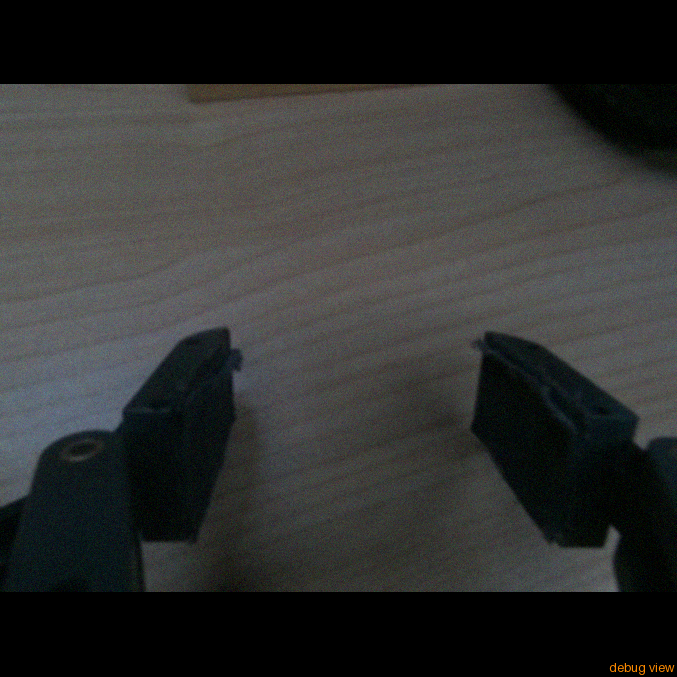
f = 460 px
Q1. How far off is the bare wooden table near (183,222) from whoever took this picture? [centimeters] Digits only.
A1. 13.5

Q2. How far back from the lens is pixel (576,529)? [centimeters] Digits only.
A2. 7.1

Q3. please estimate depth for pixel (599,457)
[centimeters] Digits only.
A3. 6.8

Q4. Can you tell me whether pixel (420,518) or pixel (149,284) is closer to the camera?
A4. pixel (420,518)

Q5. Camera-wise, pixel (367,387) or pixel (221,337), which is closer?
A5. pixel (221,337)

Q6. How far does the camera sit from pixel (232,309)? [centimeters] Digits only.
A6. 12.2

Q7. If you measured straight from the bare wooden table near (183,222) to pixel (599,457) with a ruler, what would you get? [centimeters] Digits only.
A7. 12.0

